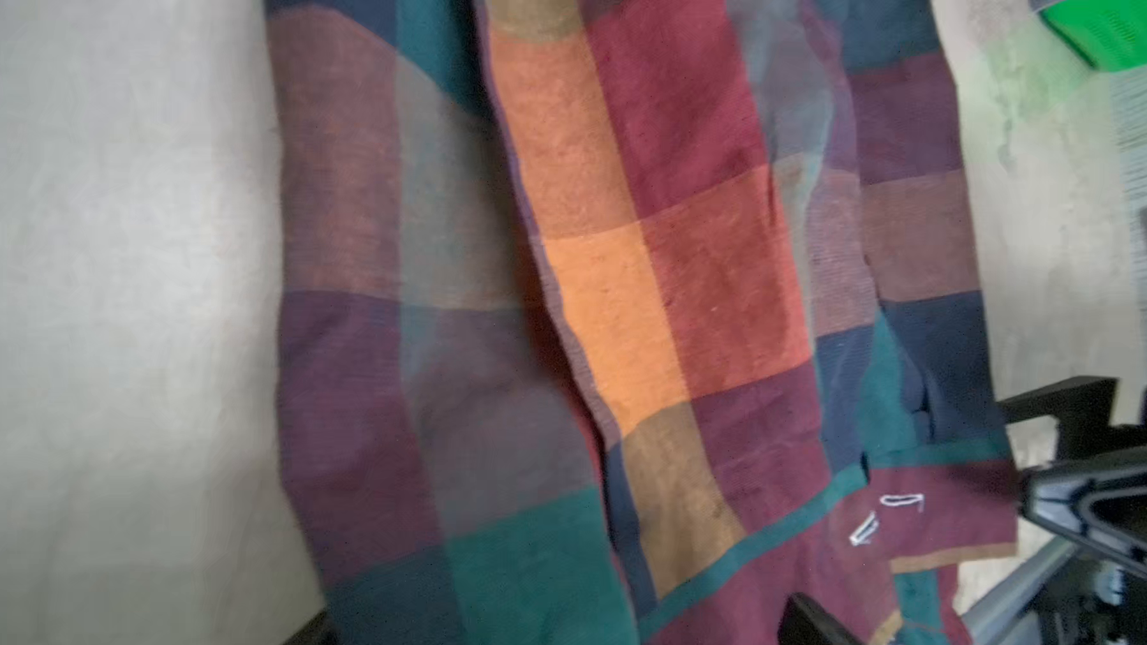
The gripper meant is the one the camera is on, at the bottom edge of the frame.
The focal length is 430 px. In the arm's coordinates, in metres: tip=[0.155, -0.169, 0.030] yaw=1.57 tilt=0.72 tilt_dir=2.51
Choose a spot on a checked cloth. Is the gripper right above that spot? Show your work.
Checked cloth: pixel (651, 298)
Spot straight below the gripper: (527, 578)
Gap right in the picture: about 0.029 m
Gap up in the picture: about 0.071 m
Picture right, in the arm's axes = (cos(yaw), sin(yaw)) = (cos(1.57), sin(1.57)) = (0.001, 1.000)
Picture up, in the arm's axes = (-sin(yaw), cos(yaw)) = (-1.000, 0.001)
Move = gap right * picture right + gap up * picture up = 0.029 * (0.001, 1.000) + 0.071 * (-1.000, 0.001) = (-0.071, 0.029) m
Target = tip + move = (0.155, -0.169) + (-0.071, 0.029) = (0.084, -0.140) m
Distance to move = sqrt((-0.071)^2 + 0.029^2) = 0.077 m
Lined up (within 0.02 m)? 0.077 >= 0.02, so no
